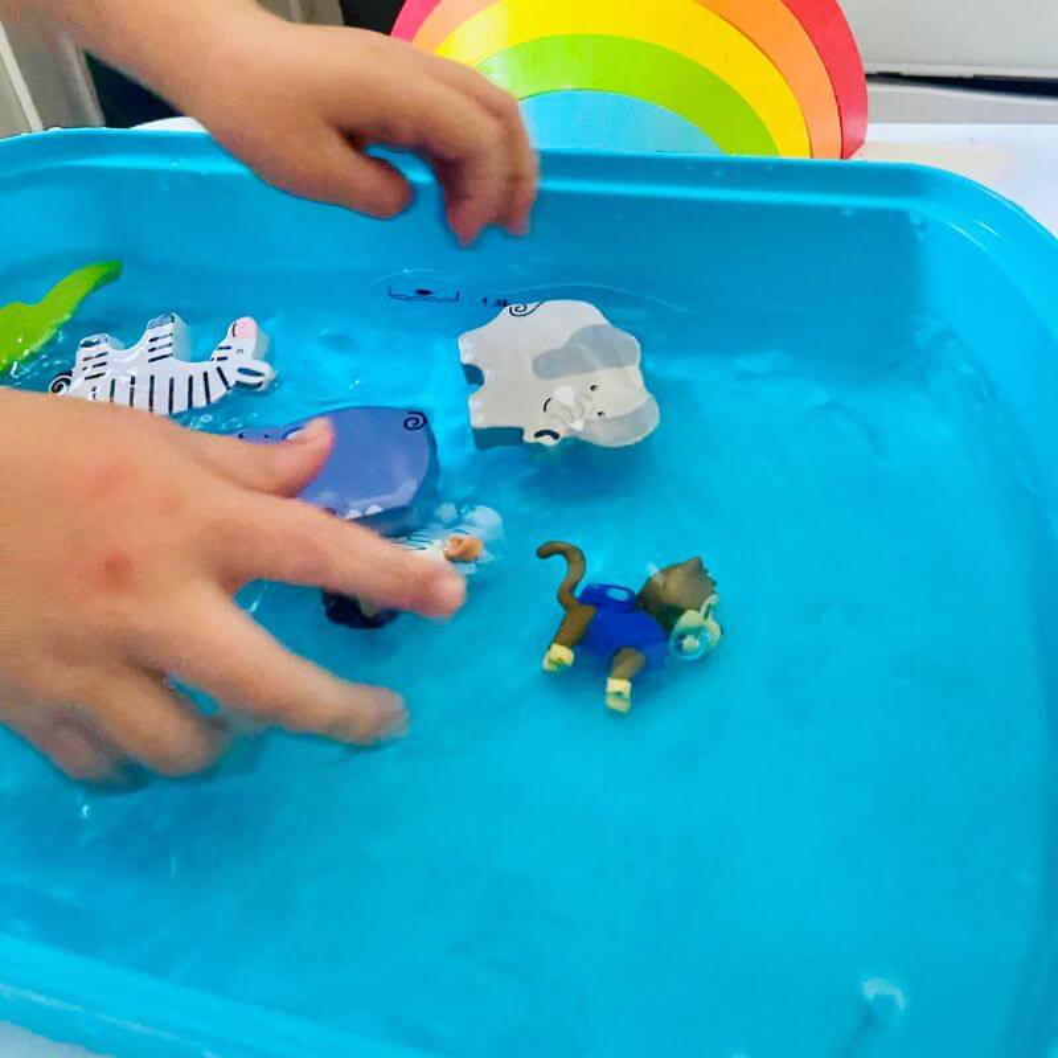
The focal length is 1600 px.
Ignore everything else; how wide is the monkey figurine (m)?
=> It measures about 0.037 meters.
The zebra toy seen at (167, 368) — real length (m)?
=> It measures roughly 0.062 meters.
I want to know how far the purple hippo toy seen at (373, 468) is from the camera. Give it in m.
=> Roughly 0.416 meters.
